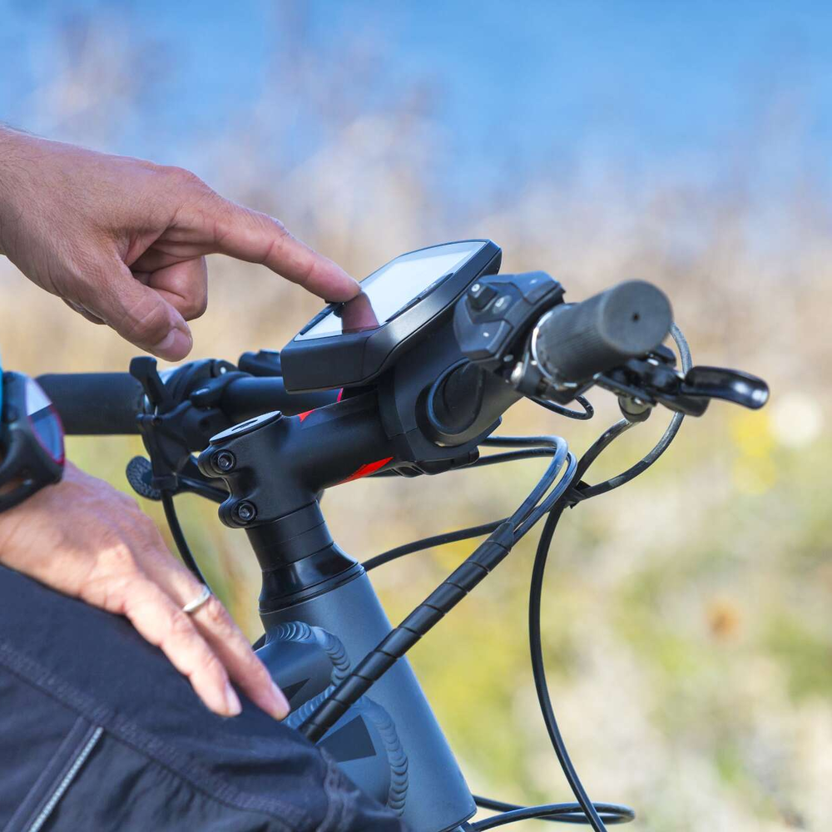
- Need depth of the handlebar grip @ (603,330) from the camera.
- 0.507 metres
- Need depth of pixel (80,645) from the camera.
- 0.534 metres
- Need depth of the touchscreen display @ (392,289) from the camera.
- 0.693 metres
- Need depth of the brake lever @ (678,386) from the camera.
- 0.540 metres
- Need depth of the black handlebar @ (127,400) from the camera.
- 0.771 metres
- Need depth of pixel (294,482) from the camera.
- 0.671 metres
